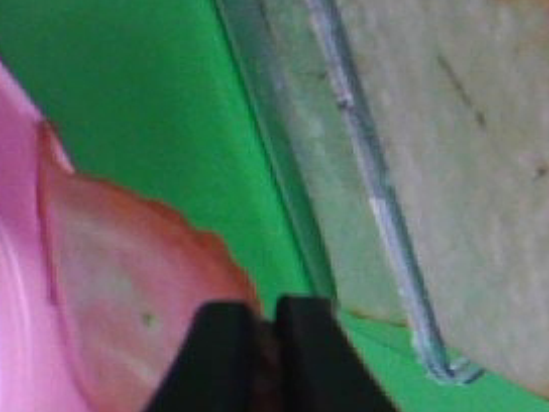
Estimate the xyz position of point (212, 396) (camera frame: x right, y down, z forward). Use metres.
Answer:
(-0.006, 0.018, 0.095)

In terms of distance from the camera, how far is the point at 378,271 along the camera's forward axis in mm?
261

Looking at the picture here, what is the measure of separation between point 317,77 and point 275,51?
0.02m

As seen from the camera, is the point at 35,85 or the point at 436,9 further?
the point at 35,85

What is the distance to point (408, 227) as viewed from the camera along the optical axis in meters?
0.24

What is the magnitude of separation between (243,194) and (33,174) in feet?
0.26

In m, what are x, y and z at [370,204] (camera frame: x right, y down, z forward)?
(0.024, 0.000, 0.247)

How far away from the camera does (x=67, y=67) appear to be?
0.24 meters

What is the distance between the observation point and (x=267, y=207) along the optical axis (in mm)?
280

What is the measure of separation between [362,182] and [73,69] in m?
0.08

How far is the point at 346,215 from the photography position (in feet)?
0.86

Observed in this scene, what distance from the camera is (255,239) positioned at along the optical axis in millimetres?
279

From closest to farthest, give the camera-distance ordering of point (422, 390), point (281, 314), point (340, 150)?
1. point (281, 314)
2. point (340, 150)
3. point (422, 390)

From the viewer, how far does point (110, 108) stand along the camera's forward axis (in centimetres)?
24.7

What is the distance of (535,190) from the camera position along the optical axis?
0.20 meters

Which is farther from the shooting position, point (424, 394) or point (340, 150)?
point (424, 394)

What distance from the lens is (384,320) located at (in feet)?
0.89

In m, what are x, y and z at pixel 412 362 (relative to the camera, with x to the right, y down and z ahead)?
(0.044, 0.049, 0.323)

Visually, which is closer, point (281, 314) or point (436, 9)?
point (281, 314)

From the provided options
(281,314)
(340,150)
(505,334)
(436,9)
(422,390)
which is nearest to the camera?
(281,314)

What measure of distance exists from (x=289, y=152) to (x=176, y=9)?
5.1cm
